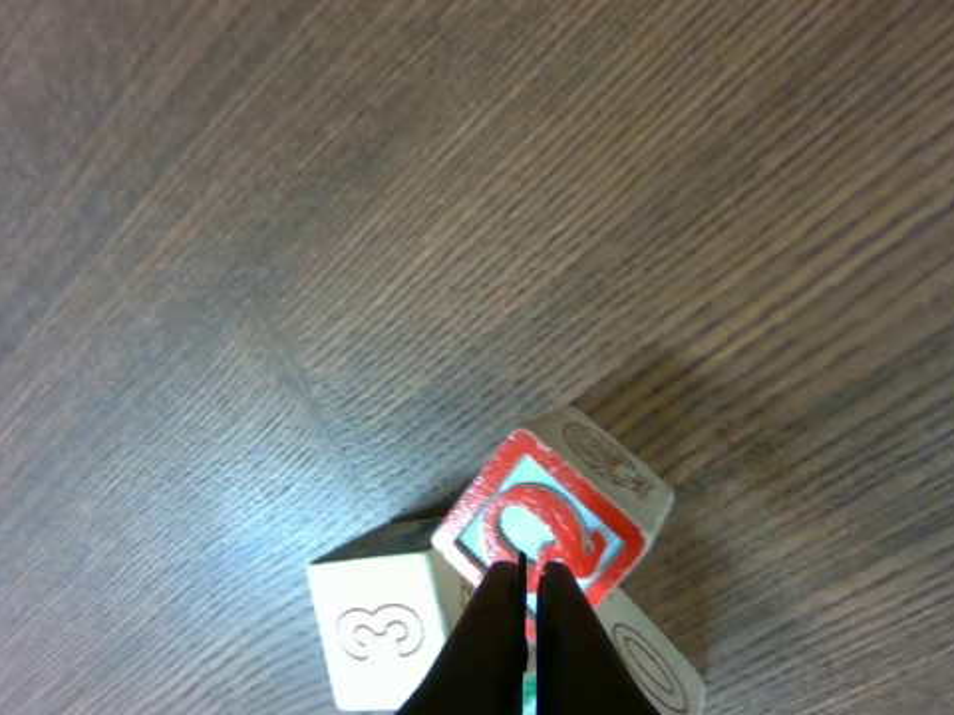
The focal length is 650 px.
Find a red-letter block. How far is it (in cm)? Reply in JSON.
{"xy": [565, 503], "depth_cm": 10.9}
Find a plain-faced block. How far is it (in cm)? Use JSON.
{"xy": [388, 588], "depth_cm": 12.2}
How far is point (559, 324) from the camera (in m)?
0.139
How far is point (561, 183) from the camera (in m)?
0.137
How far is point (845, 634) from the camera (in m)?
0.123
